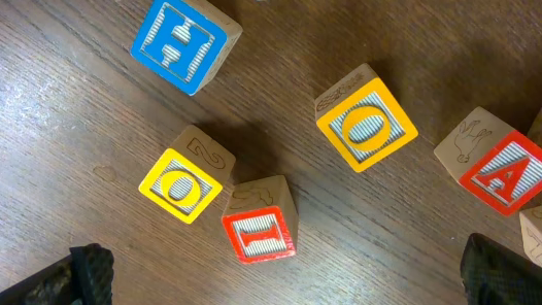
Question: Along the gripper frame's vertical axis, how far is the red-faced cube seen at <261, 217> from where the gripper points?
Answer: 2.8 cm down

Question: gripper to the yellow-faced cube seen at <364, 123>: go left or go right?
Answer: Right

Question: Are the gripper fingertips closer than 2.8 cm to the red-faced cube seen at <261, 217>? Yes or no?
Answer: No

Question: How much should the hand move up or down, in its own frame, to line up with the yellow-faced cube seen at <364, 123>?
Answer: 2.1 cm up

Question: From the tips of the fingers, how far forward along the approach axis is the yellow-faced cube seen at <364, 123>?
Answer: Roughly 5.2 cm

